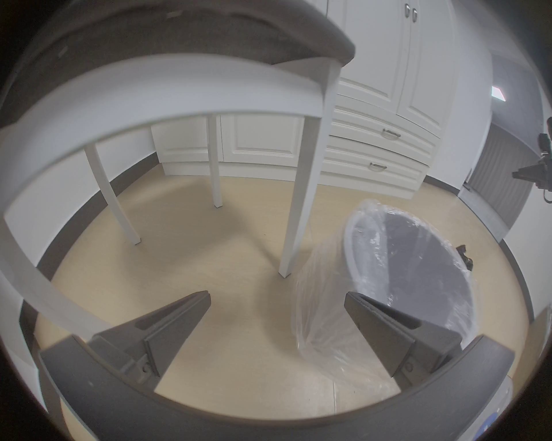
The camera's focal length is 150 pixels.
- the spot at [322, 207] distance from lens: 62 centimetres
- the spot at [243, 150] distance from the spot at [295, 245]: 57 centimetres
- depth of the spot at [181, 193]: 62 centimetres
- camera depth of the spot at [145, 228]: 44 centimetres
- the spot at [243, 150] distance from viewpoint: 66 centimetres
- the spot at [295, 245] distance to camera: 29 centimetres
